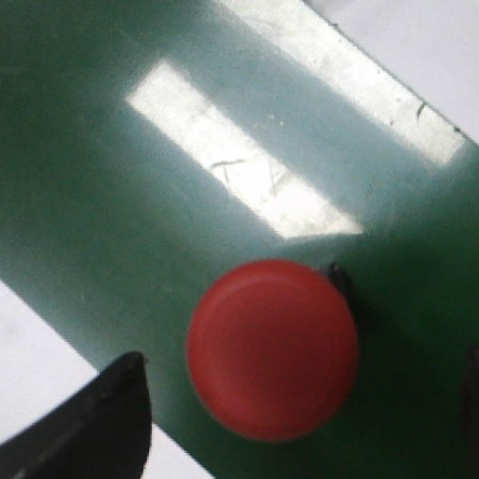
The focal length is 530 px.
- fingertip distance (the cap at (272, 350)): 1.7 centimeters
